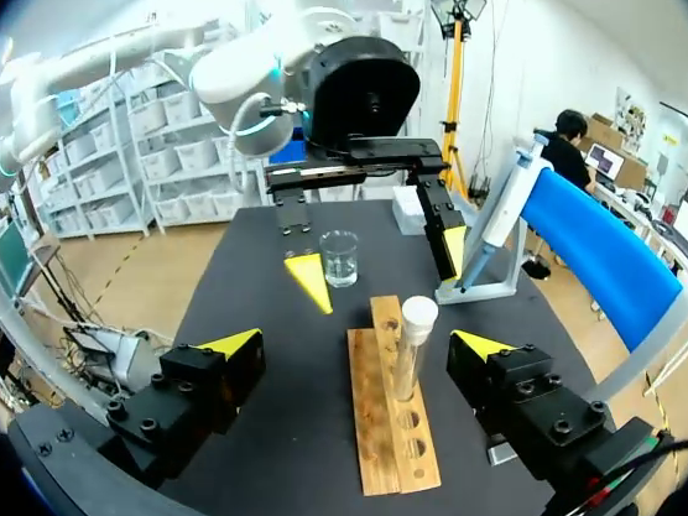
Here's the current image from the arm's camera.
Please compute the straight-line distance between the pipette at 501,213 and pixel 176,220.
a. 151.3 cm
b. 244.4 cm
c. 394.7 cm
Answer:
b.
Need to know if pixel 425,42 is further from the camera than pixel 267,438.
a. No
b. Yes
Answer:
b.
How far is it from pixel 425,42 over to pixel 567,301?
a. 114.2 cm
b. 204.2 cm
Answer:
b.
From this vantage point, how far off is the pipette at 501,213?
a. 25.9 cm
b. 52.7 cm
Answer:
a.
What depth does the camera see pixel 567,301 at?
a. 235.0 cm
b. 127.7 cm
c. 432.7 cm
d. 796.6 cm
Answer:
b.
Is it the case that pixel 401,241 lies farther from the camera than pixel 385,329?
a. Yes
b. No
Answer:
a.
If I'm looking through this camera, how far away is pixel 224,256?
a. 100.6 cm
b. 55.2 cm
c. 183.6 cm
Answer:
b.
